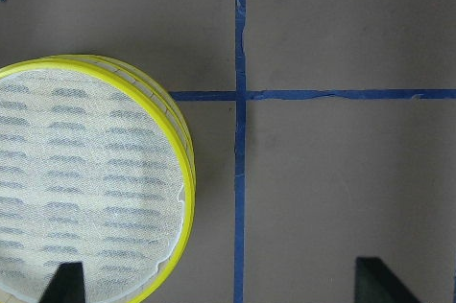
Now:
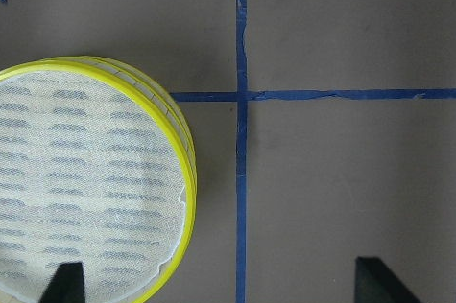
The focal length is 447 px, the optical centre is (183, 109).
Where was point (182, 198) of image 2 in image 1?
[181, 197]
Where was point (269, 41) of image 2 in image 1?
[268, 41]
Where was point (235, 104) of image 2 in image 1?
[234, 103]
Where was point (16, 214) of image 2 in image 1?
[15, 212]
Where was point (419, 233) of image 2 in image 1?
[416, 233]
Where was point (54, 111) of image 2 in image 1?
[53, 109]
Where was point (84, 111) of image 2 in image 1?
[84, 110]
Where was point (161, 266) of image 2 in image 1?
[160, 264]
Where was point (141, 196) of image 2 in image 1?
[140, 194]
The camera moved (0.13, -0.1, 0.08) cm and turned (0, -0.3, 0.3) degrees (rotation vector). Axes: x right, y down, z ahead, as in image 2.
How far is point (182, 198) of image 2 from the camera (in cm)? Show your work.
In image 1: (181, 197)
Lens distortion: small
With the camera's turn undone = (181, 197) rotated by (0, 0.3, -0.3) degrees = (184, 197)
Shift in x = 184 - 182 = 2 px, too small to triangulate
Estimated depth ≈ 36.7 cm
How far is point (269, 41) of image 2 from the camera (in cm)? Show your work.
In image 1: (268, 41)
Lens distortion: small
With the camera's turn undone = (268, 41) rotated by (0, 0.3, -0.3) degrees = (270, 40)
Shift in x = 270 - 269 = 1 px, too small to triangulate
Estimated depth ≈ 44.7 cm
